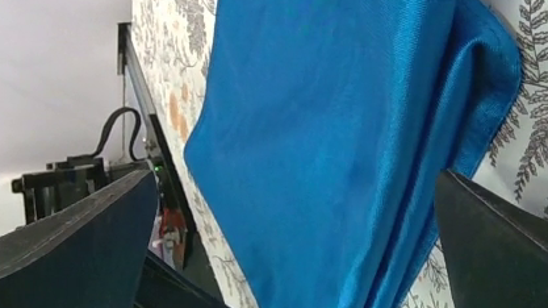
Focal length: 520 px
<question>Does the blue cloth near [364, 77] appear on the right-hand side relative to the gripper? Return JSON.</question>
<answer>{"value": true}</answer>
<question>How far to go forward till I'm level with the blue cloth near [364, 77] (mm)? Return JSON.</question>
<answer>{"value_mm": 57}</answer>
